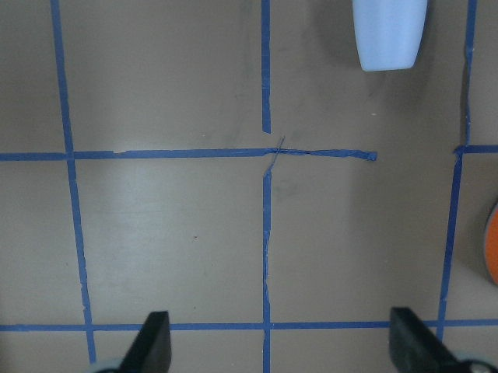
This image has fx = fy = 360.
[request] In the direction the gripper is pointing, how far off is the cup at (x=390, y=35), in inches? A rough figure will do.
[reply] 9 in.
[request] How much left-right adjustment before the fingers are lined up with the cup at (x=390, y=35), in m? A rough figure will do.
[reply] Right 0.13 m.
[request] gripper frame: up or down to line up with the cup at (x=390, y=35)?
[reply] Up.
